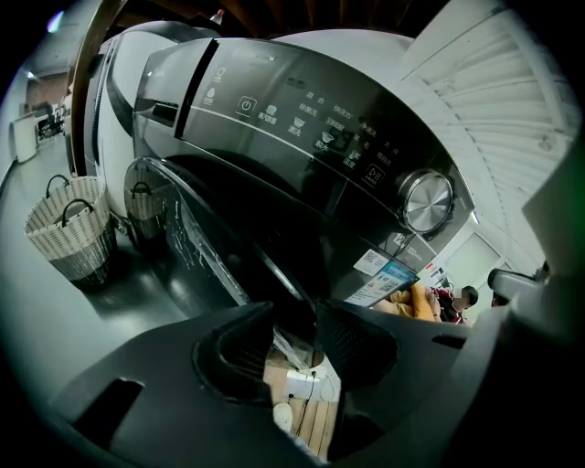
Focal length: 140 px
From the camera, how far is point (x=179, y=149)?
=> 0.131 m
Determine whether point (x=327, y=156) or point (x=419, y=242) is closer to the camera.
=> Point (x=327, y=156)
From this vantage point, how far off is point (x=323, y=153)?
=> 0.111 m
